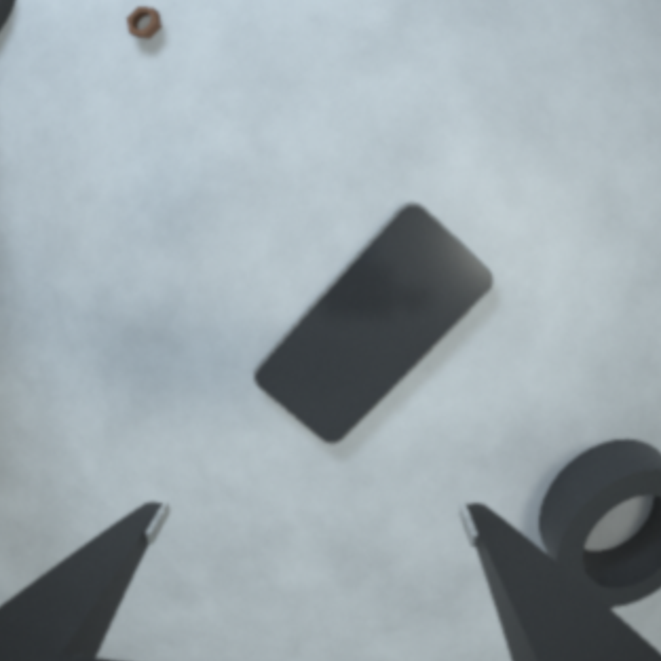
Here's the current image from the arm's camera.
**What side-to-side motion aligns the claw with the phone located at <372, 324> in inches? Just the number. Positive means right.**
1.1

**Fingertips: closer than 5 inches to the roll of tape located at <605, 488>? True or false?**
False.

**In the direction the gripper is pointing, how far off is the nut located at <138, 17> in inches? Just the number.**
6.9

**move needed by the fingertips to reach the surface at <246, 643>, gripper frame
Give it in inches. Just the number. Use signs: + is right and up and forward.**
[-2.8, -9.7, 7.4]

**Measure the sideways offset of the nut located at <138, 17> from the jaws. Give it in inches. Just the number. Use signs: + is right.**
-4.7

**How far forward is the phone located at <372, 324>, measured from the fingertips along where the gripper points in inches? Just the number.**
6.7

**How far is the surface at <286, 452> in front of your fingers, counting only the gripper's forward direction in inches? Just the number.**
7.2

